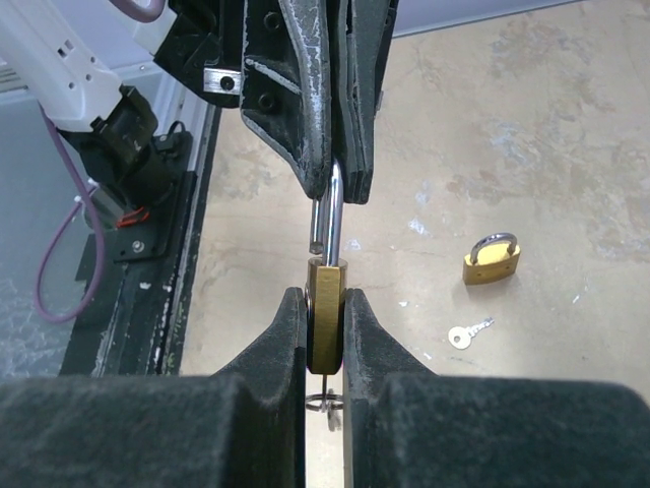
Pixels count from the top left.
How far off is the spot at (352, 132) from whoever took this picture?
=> Around 12.8 cm.
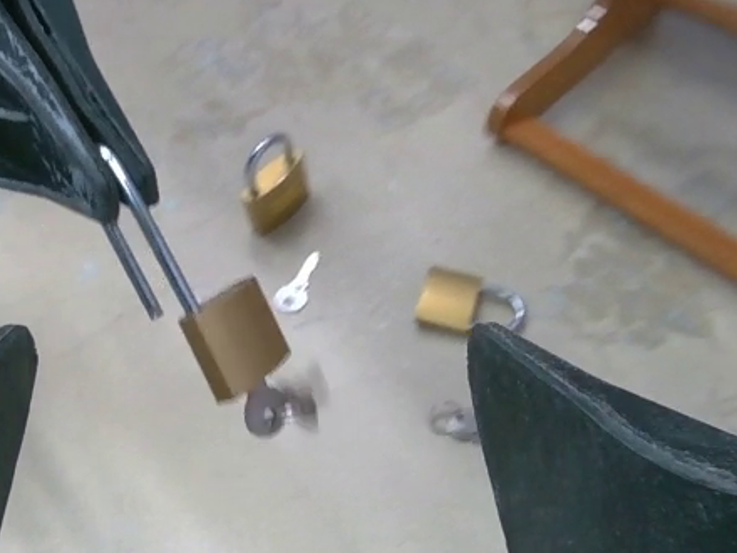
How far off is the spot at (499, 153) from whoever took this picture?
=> Around 50.6 cm.
